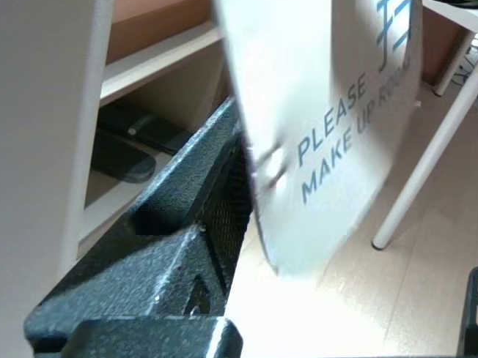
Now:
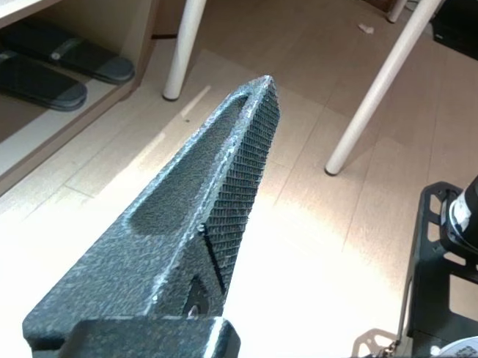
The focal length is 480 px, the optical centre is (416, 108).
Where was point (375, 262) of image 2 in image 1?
[421, 343]
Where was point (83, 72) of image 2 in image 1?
[154, 146]
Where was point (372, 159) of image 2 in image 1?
[419, 233]
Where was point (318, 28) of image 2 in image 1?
hidden
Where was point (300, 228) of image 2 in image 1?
[347, 304]
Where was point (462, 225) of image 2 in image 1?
out of view
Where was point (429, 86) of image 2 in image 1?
[476, 159]
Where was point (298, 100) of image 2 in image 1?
hidden
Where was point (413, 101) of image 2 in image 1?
[461, 174]
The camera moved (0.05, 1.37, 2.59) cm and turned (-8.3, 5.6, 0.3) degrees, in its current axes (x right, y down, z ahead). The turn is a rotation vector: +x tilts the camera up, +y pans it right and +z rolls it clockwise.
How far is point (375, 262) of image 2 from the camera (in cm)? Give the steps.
Match in image 1: (421, 343)
Lens distortion: small
Without the rotation = (421, 343) rotated by (8.3, -5.6, -0.3) degrees = (376, 263)
Shift in x = 376 - 375 = 1 px, too small to triangulate
Depth ≈ 121.8 cm
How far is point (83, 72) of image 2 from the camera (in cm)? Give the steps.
Match in image 1: (154, 146)
Lens distortion: small
Without the rotation = (154, 146) rotated by (8.3, -5.6, -0.3) degrees = (90, 78)
Shift in x = 90 - 83 = 7 px, too small to triangulate
Depth ≈ 107.8 cm
